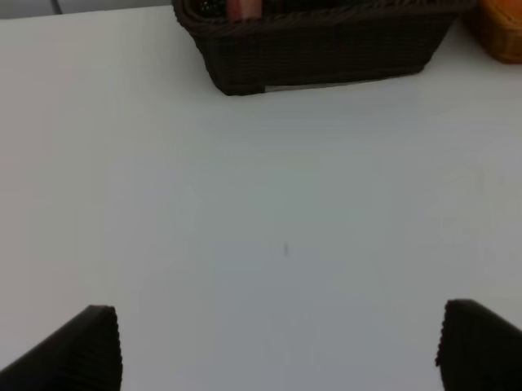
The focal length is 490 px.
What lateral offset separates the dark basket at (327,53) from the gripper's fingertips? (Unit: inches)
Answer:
right: 2.4 inches
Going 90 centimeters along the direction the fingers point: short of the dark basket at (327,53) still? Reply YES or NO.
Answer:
NO
